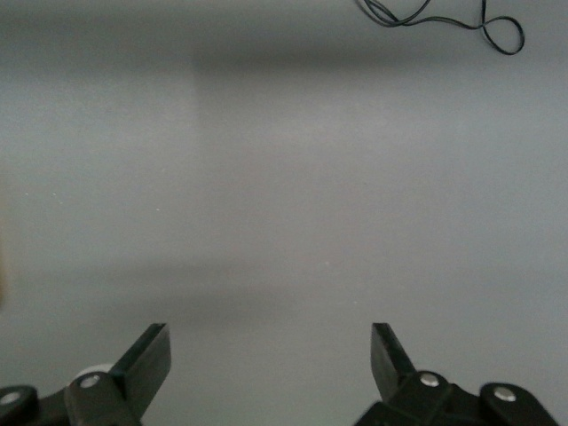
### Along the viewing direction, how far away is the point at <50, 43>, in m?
It's roughly 0.517 meters from the lens.

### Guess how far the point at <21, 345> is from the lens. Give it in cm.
Roughly 58.4 centimeters from the viewpoint.

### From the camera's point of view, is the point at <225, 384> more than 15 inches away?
Yes.

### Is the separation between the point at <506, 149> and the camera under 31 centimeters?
No.

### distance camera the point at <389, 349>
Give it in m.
0.124 meters.

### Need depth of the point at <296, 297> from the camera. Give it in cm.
It's roughly 59.2 centimeters from the lens.

